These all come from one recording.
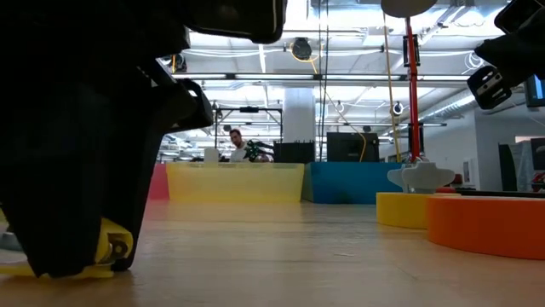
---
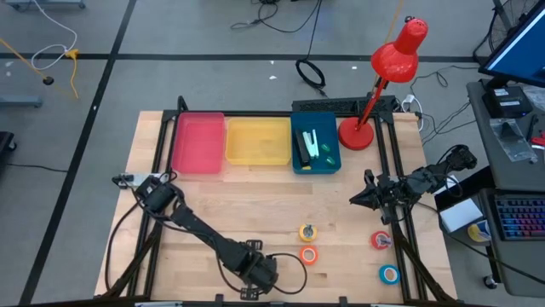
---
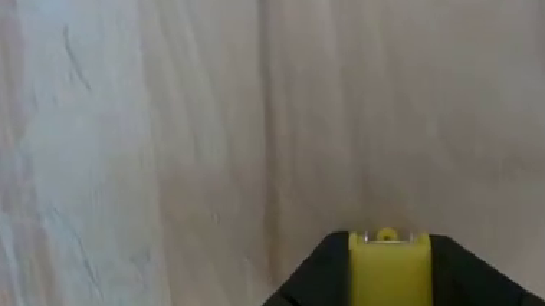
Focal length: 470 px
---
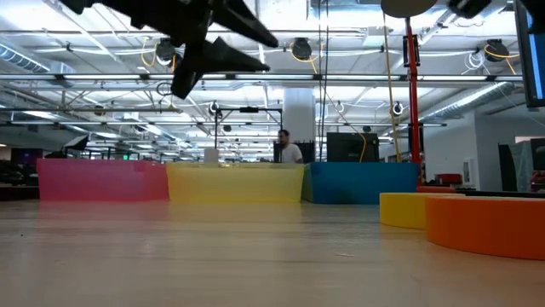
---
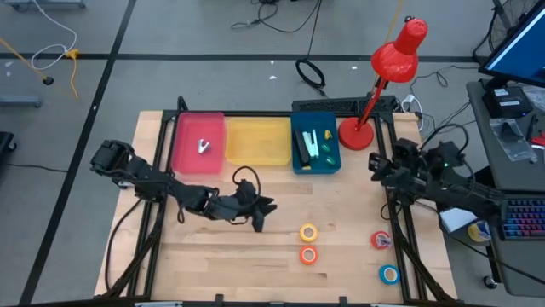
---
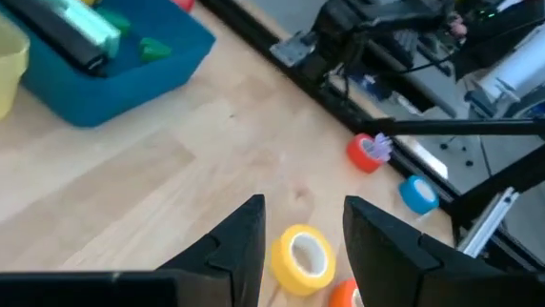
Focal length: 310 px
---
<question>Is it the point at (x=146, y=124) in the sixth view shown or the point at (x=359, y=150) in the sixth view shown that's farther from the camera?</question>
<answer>The point at (x=359, y=150) in the sixth view shown.</answer>
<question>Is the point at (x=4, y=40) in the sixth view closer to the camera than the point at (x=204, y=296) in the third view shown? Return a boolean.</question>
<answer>False</answer>
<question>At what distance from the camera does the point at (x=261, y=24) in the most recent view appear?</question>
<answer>0.586 m.</answer>
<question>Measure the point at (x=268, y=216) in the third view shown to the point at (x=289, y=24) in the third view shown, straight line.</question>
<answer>0.040 m.</answer>
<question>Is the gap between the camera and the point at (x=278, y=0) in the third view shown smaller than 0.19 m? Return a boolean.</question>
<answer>True</answer>
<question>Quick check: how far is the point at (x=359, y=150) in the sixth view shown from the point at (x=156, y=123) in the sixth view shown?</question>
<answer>0.300 m.</answer>
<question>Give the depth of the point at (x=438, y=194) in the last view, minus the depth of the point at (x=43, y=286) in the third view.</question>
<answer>0.435 m.</answer>
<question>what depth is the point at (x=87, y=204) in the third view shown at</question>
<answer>0.103 m.</answer>
